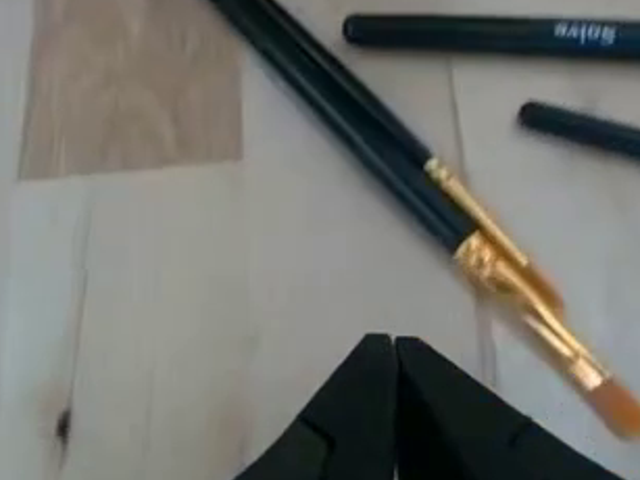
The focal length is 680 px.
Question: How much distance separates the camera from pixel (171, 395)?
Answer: 4.8 inches.

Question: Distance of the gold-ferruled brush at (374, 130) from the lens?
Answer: 5.2 inches.

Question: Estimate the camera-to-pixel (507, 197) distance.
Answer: 5.1 inches.

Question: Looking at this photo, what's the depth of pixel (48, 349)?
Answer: 4.9 inches.

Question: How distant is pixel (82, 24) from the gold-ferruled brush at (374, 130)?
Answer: 2.8 inches.

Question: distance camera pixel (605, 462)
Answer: 4.4 inches.

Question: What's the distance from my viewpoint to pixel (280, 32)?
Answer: 5.6 inches.

